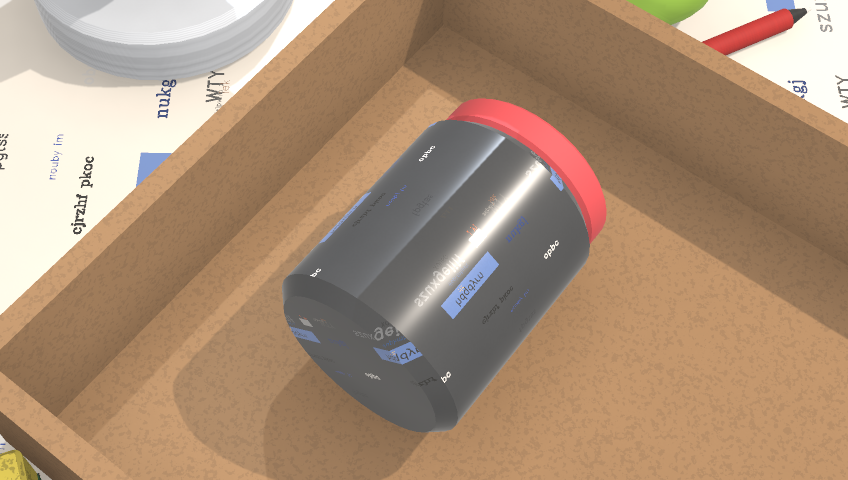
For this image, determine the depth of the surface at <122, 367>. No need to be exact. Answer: 0.51m.
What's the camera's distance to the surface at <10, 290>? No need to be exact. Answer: 0.53m.
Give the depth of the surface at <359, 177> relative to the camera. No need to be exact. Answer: 0.56m.
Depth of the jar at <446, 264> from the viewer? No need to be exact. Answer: 0.44m.
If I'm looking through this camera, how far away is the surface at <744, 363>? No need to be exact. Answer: 0.52m.
